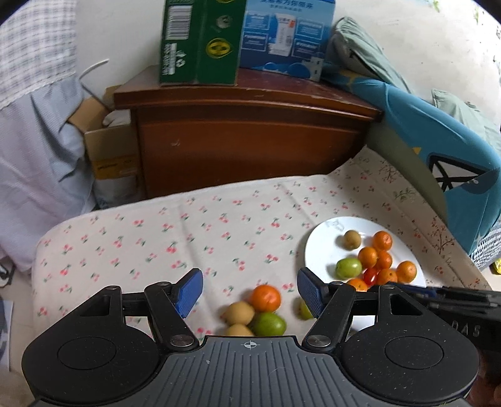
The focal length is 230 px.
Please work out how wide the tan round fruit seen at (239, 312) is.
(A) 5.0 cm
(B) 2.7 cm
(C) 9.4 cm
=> B
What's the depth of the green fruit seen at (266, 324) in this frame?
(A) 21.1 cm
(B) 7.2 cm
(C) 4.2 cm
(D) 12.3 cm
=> A
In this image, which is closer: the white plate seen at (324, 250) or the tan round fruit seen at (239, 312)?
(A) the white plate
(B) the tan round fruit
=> B
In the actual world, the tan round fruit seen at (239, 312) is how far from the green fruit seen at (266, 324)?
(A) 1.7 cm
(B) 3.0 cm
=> B
